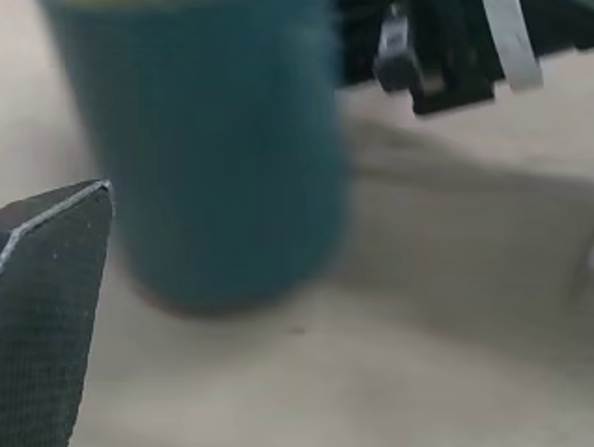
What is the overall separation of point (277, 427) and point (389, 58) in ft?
0.348

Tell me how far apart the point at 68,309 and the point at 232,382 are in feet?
0.429

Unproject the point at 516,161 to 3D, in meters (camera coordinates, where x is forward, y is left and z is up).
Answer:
(0.265, -0.079, 0.022)

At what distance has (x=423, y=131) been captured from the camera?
10.83 inches

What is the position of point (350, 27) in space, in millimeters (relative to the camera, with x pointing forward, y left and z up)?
(229, -17, 62)

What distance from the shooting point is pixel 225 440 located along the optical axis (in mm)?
199

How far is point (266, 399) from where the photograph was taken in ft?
0.680

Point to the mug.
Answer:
(202,101)

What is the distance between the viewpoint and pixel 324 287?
231mm

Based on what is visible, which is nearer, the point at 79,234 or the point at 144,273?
the point at 79,234

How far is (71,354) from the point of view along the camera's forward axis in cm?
8.5

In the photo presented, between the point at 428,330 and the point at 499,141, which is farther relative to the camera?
the point at 499,141

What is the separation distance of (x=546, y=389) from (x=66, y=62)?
156 millimetres

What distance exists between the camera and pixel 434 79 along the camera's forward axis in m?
0.233

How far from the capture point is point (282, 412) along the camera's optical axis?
20.4cm

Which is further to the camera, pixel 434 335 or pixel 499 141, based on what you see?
pixel 499 141

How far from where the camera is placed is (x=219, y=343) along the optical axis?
0.719 ft

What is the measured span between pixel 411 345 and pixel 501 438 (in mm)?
35
